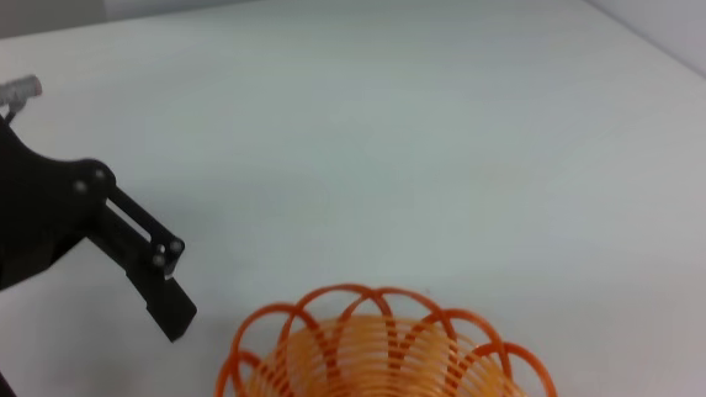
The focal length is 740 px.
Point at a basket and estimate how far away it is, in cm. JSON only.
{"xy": [287, 328], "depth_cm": 30.2}
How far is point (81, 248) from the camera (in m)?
0.409
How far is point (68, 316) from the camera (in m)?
0.366
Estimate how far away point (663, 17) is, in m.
0.555
